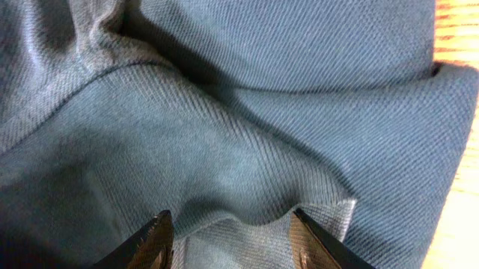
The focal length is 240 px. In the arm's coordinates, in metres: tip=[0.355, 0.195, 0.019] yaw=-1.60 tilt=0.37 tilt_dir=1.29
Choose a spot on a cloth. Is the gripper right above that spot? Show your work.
Cloth: at (228, 112)
Where the gripper would land: (236, 222)
Offset right in the picture ≈ -0.004 m
Offset up in the picture ≈ 0.043 m
Picture right, in the arm's axes = (cos(yaw), sin(yaw)) = (cos(-1.60), sin(-1.60)) = (-0.029, -1.000)
Picture up, in the arm's axes = (-sin(yaw), cos(yaw)) = (1.000, -0.029)
Move = offset right × picture right + offset up × picture up = -0.004 × (-0.029, -1.000) + 0.043 × (1.000, -0.029) = (0.043, 0.003) m
Target = tip + move = (0.355, 0.195) + (0.043, 0.003) = (0.398, 0.198) m
Length of the move = √(0.043² + 0.003²) = 0.043 m
Lined up (within 0.02 m)? 0.043 ≥ 0.02, so no
